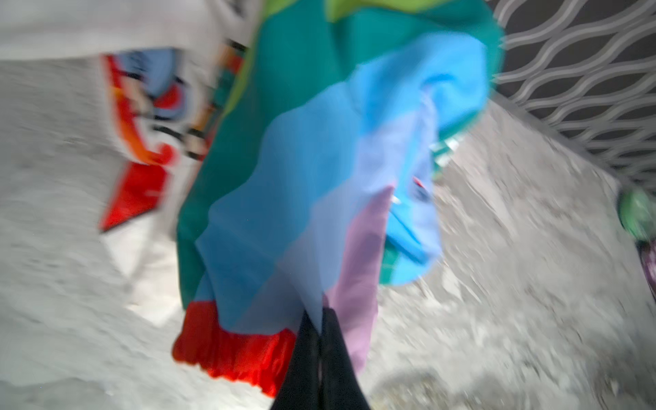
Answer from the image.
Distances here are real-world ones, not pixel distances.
Between pixel (x=140, y=295) and pixel (x=171, y=285), the distance is 1.7 cm.
In the depth comparison of pixel (x=171, y=285) and pixel (x=500, y=381), the closer one is pixel (x=171, y=285).
Judging by eye, pixel (x=493, y=207) is 28.0 cm from the camera.
